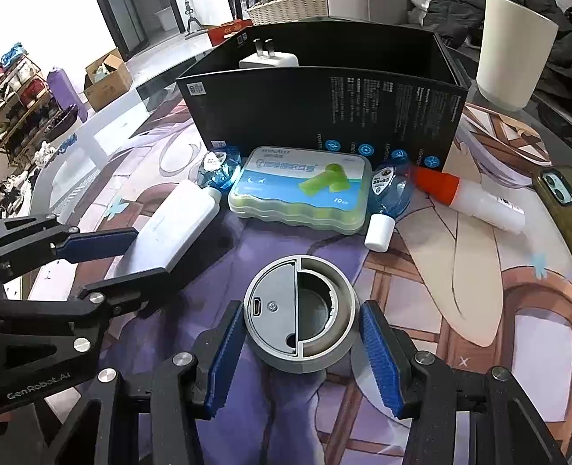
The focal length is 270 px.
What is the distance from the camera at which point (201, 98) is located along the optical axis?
0.155m

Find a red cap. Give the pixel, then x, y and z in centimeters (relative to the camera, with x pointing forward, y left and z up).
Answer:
[438, 184], at (13.9, -8.9, 2.9)

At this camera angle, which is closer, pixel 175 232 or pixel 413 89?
pixel 413 89

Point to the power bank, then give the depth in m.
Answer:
(185,223), 0.149 m

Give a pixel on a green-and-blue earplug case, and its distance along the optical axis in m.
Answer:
(304,187), 0.148 m

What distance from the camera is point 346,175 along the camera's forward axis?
14.8 centimetres

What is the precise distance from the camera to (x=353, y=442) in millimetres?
91

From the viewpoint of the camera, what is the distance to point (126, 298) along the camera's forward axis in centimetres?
11.4

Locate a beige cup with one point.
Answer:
[514,60]

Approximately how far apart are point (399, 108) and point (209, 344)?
141mm

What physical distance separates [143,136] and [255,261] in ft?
0.700

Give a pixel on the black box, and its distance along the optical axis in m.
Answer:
(326, 104), 0.137 m

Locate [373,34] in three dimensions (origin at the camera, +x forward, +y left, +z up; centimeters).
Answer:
(17.3, -7.1, 16.9)

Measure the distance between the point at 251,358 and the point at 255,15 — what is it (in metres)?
1.274

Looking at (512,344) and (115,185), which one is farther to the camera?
(115,185)

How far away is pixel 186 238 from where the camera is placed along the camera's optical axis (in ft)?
0.479

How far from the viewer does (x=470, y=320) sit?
109 mm

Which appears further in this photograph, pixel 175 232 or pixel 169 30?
pixel 169 30

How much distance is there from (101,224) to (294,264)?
0.177 metres

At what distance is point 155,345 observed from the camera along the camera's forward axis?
13.1cm

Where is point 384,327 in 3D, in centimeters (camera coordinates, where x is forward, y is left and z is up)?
(9.2, -3.6, -3.5)

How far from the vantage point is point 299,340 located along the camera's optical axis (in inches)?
4.23
